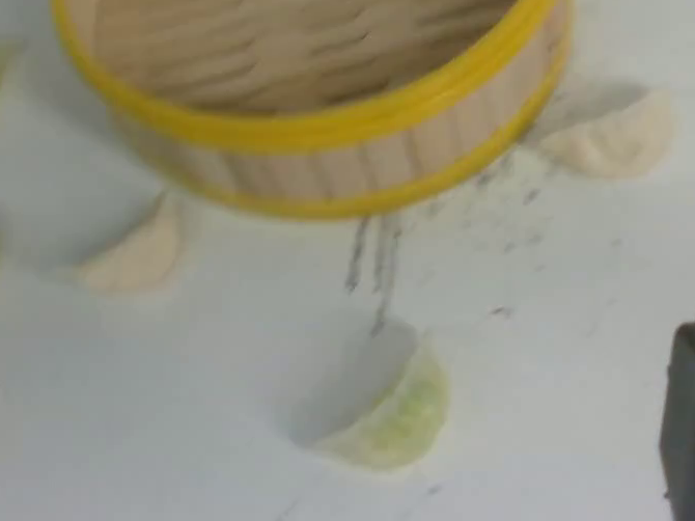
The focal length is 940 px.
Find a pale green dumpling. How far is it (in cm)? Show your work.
Location: (391, 436)
Edge pixels: (355, 464), (446, 376)
Size in pixels = sqrt((446 - 355)**2 + (464 - 376)**2) = 127 px
Physical size ~ 4.4 cm
Distance from the camera = focal length * physical size / size in pixels = 940 * 4.4 / 127 = 32.6 cm
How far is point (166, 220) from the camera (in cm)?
39.3
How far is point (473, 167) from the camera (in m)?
0.39
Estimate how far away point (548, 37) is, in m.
0.38
